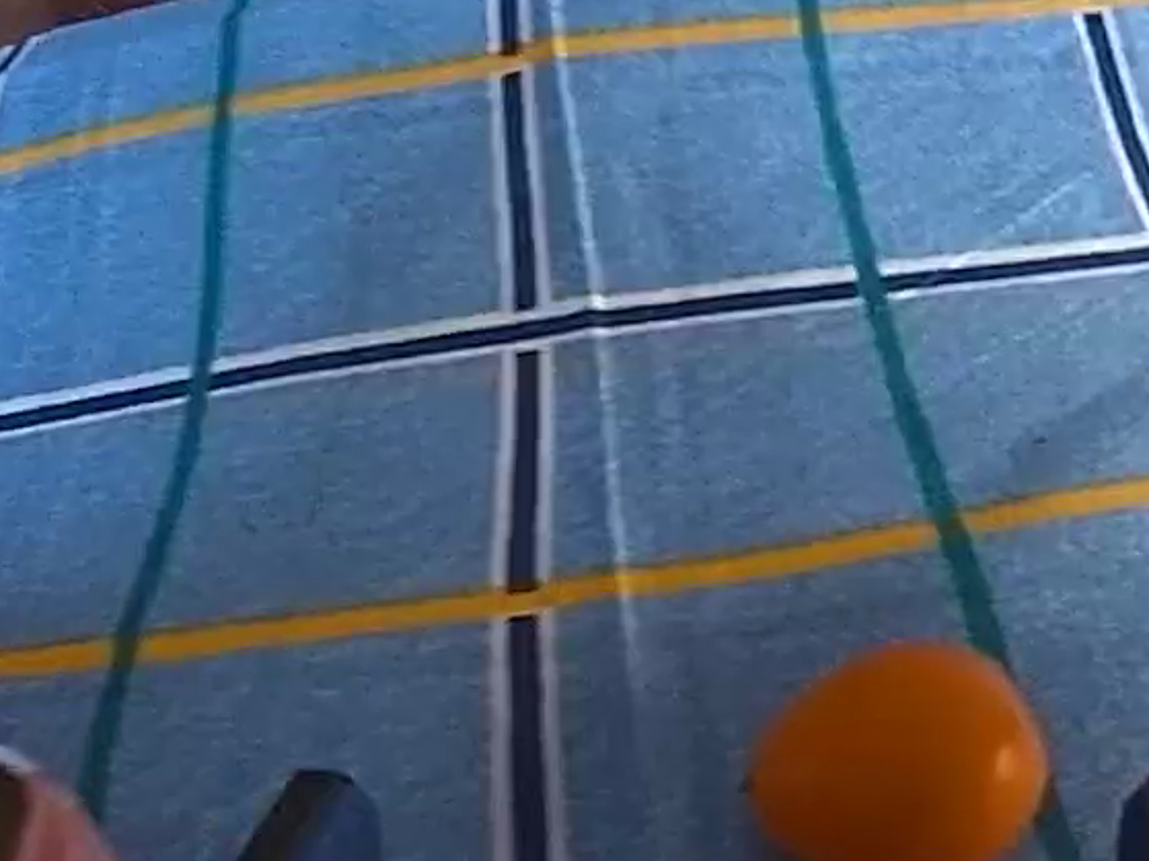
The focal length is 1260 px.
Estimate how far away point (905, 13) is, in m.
0.32
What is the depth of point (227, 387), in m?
0.27
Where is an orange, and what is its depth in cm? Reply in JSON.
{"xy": [899, 769], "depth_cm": 16.0}
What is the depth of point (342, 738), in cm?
19.9
